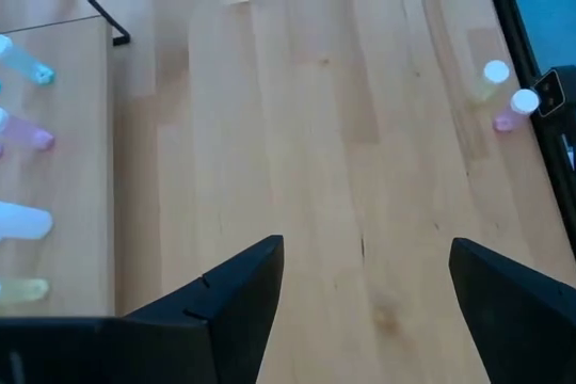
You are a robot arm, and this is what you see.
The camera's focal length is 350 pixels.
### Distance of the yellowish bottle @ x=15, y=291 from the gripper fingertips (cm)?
40.2

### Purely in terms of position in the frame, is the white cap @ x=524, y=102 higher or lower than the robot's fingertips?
higher

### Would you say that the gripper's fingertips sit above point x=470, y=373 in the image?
yes

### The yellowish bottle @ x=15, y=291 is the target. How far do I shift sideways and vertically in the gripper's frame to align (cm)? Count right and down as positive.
[-32.6, 14.8]

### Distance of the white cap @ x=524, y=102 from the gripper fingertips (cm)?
34.1

